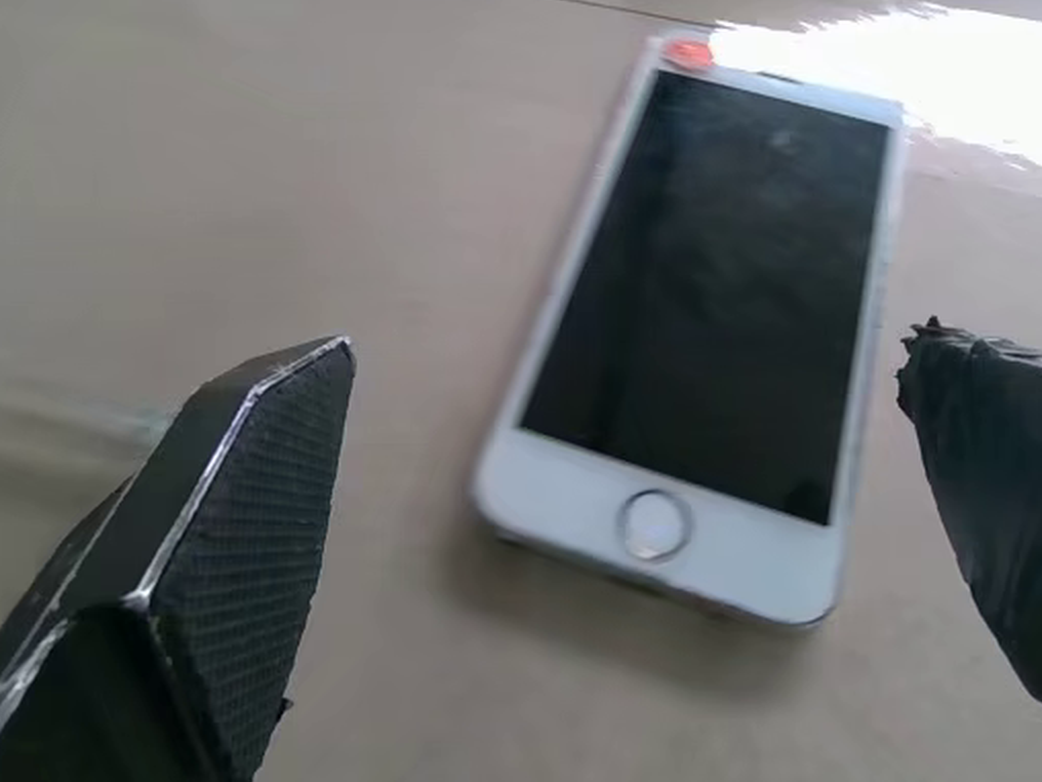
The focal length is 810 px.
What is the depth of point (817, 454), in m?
0.131
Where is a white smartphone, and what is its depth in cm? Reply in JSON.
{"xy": [675, 438], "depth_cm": 13.3}
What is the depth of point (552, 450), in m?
0.132
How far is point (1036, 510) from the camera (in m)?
0.073
